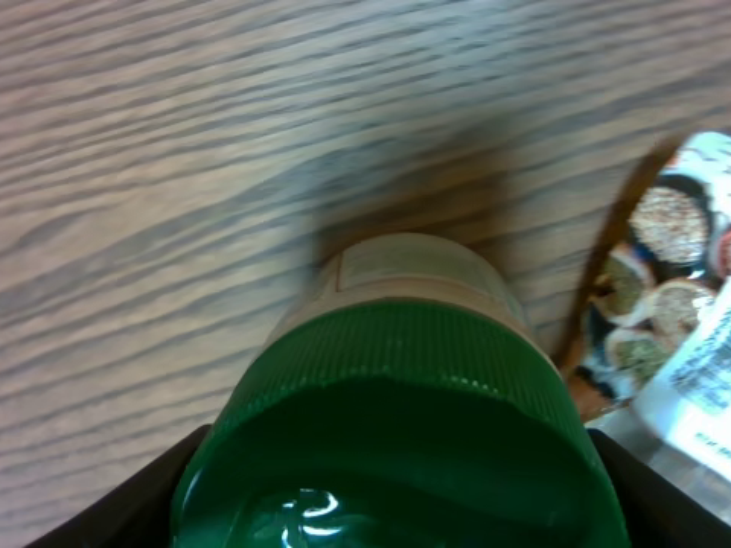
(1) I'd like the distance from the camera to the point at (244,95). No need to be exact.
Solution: 5 inches.
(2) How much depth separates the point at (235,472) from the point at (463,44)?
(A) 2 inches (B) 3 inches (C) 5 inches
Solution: A
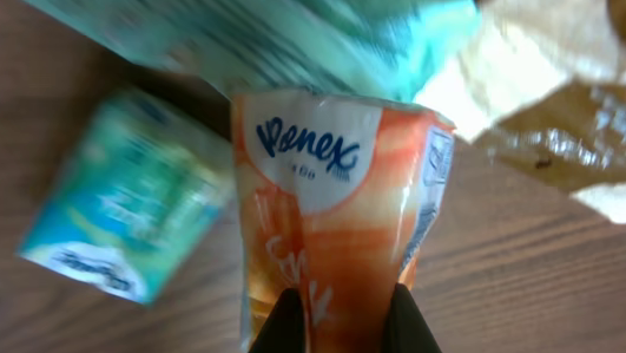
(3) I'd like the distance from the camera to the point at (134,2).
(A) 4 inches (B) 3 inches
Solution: A
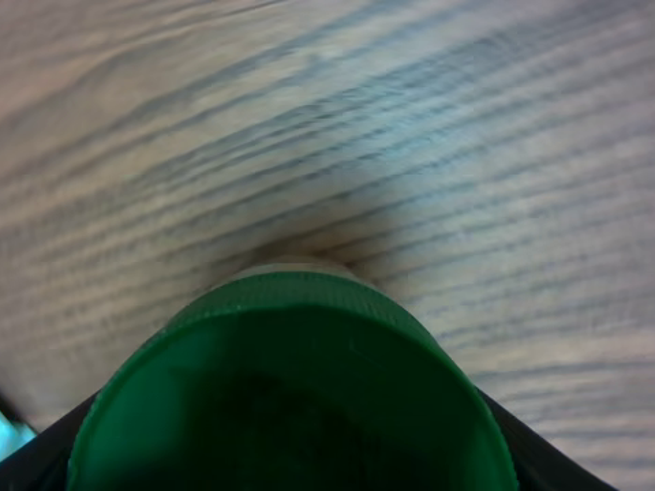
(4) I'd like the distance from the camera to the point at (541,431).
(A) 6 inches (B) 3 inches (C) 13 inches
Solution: A
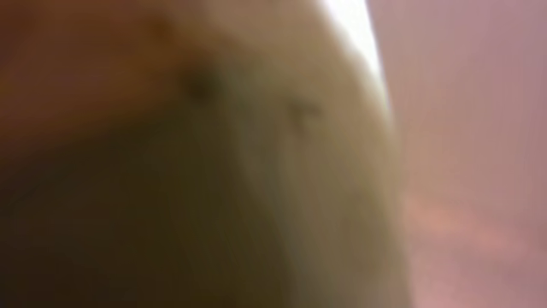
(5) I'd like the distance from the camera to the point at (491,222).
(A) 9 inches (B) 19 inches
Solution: B
